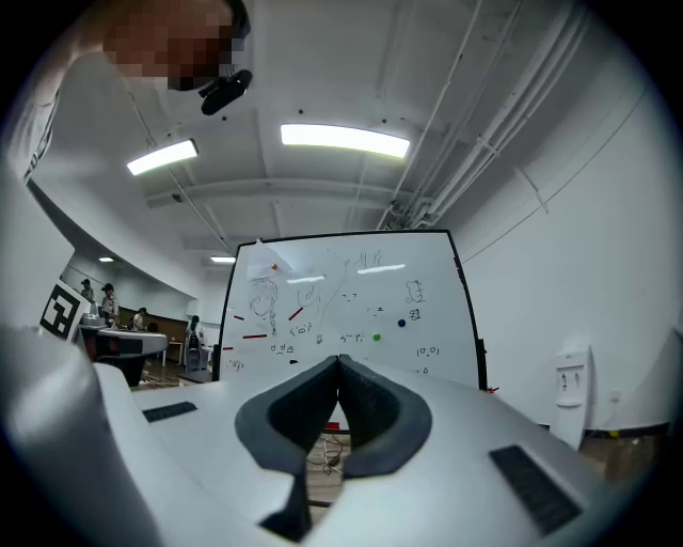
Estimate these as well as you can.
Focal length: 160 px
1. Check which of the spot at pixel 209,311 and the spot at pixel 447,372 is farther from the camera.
The spot at pixel 209,311
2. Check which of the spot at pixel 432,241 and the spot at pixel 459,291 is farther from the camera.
The spot at pixel 432,241
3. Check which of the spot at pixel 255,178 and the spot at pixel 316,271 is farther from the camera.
The spot at pixel 255,178
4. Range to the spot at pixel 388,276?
Roughly 0.700 m
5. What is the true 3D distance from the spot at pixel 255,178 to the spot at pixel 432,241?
Roughly 2.613 m
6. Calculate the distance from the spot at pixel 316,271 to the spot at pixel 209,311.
Roughly 4.615 m
